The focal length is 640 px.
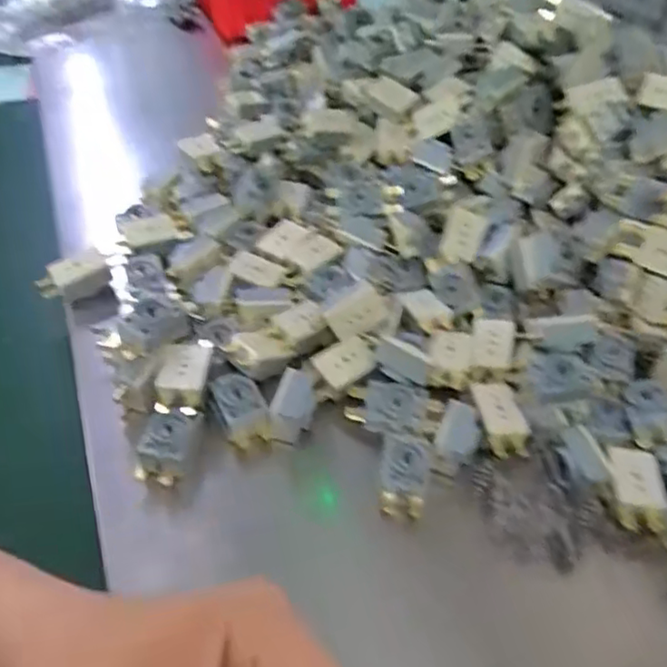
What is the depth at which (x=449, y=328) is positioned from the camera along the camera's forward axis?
438mm

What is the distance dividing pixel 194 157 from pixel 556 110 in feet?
0.98

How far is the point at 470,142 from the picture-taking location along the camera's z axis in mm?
517

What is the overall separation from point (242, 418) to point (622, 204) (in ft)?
0.98

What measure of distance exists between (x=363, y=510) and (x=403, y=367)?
91 millimetres

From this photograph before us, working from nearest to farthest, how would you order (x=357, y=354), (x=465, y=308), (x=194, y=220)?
(x=357, y=354) < (x=465, y=308) < (x=194, y=220)

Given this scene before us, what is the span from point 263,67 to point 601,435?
54.2 centimetres

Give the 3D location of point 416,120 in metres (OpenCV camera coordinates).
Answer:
(0.071, -0.183, 0.554)

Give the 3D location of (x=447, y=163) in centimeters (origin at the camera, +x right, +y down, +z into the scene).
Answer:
(9.5, -14.1, 53.3)

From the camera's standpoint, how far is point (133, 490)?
362 millimetres

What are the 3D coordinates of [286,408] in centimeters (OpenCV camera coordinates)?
(-2.8, 4.4, 37.4)

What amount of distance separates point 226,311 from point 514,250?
21.5 cm

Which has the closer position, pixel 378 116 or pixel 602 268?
pixel 602 268

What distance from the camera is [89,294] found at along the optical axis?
46.1 cm

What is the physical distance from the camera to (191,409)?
1.227 ft

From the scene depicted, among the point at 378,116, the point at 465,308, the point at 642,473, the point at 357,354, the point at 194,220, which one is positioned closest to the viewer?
the point at 642,473

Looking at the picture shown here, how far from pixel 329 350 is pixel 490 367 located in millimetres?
107

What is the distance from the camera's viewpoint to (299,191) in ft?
1.83

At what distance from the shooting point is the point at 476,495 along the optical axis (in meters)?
0.37

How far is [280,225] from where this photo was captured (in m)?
0.50

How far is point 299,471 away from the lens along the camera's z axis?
0.38 metres

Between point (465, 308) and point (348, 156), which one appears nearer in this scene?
point (465, 308)

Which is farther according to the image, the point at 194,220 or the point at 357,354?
the point at 194,220
